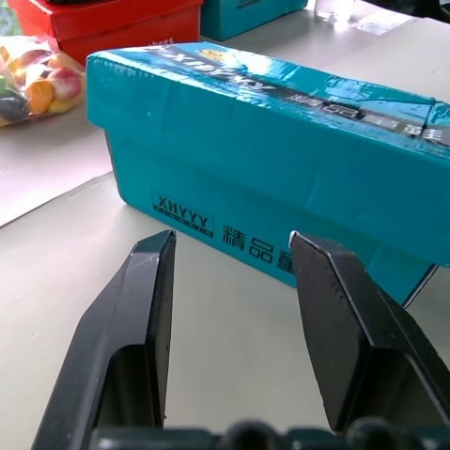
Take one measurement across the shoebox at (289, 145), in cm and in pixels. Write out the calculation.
Real size ≈ 13.0 cm
Edge pixels: (259, 269), (308, 69)
Apparent size = √((308 - 259)² + (269 - 69)²) = 206 px
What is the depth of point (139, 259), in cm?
7.7
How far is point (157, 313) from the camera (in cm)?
6.5
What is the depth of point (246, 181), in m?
0.20
